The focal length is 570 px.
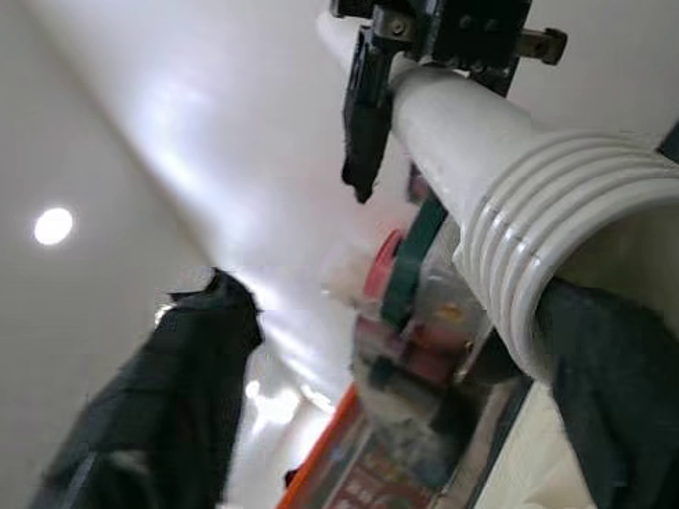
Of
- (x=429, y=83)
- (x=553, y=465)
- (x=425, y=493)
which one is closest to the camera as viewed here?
(x=429, y=83)

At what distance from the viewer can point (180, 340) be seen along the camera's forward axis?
75 millimetres

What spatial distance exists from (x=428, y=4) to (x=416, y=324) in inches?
37.88

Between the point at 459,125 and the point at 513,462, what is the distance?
50.2 cm

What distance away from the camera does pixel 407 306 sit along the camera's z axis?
3.327 ft

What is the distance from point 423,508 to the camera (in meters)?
1.091

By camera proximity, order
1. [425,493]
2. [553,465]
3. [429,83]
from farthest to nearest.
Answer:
[425,493] > [553,465] > [429,83]

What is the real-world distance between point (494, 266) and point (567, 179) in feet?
0.062

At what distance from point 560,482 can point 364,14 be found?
336 mm

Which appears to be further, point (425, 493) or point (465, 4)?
point (425, 493)

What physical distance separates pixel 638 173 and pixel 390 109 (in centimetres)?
12.7

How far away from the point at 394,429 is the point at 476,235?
3.630ft

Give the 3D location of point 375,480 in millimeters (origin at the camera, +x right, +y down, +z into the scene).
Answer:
(72, 449, 1115)

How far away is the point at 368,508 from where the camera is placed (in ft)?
3.611

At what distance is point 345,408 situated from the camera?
117.4cm

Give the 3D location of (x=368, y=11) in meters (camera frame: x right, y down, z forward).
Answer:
(0.010, -0.086, 0.195)

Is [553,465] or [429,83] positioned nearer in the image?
[429,83]

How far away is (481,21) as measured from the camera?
0.606ft

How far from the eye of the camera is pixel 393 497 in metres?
1.103

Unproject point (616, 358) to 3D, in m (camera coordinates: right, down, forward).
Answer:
(0.036, 0.014, 0.072)

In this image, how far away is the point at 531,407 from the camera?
1.955ft

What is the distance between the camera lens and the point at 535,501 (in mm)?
412

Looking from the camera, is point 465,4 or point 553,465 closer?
point 465,4
